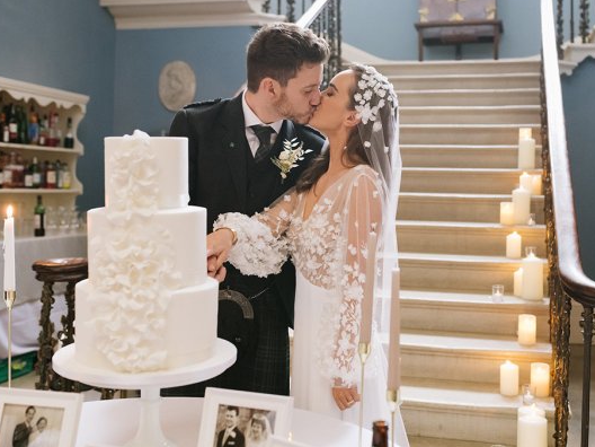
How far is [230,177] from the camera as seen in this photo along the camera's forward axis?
2.03 meters

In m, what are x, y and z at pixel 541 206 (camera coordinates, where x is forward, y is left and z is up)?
(4.80, -1.65, 0.12)

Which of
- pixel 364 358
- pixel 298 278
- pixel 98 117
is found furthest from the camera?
pixel 98 117

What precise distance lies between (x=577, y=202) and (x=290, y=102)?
4862mm

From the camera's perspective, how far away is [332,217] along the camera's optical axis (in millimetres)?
1873

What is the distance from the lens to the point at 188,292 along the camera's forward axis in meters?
1.28

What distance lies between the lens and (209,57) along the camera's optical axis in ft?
23.1

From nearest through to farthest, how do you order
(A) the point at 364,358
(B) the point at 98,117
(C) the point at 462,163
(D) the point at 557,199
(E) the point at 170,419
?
(A) the point at 364,358 < (E) the point at 170,419 < (D) the point at 557,199 < (C) the point at 462,163 < (B) the point at 98,117

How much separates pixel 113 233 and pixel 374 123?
936mm

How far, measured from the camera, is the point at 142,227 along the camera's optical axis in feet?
4.07

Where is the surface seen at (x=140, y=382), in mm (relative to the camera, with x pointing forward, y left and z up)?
(1182, 264, -266)

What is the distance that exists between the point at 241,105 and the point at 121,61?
562 cm

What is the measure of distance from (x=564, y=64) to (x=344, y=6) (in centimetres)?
352

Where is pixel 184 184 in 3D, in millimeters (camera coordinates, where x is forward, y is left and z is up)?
(1342, 216, 74)

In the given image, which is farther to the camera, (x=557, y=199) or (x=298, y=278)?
(x=557, y=199)

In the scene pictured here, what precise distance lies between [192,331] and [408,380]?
2580mm

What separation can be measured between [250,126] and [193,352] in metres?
0.94

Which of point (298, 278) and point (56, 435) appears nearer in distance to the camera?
point (56, 435)

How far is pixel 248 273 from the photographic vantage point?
192 cm

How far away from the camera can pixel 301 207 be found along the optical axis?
1982 millimetres

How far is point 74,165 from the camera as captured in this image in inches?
243

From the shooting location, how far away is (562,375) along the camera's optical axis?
2.69 metres
